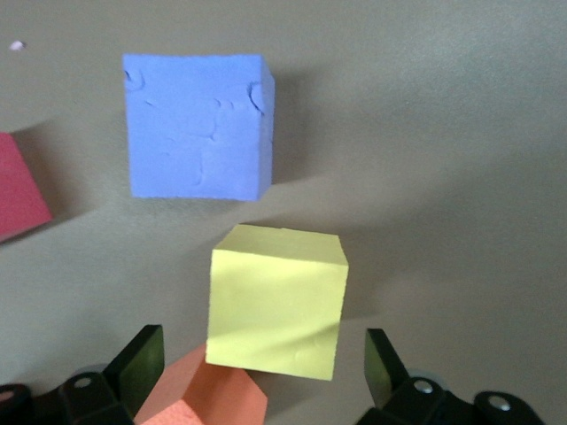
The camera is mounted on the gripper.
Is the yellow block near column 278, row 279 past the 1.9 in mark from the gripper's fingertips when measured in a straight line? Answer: No.
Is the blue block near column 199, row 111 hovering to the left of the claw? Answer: Yes.
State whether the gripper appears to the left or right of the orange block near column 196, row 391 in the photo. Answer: Right.
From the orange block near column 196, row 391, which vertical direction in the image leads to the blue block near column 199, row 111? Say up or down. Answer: Up.
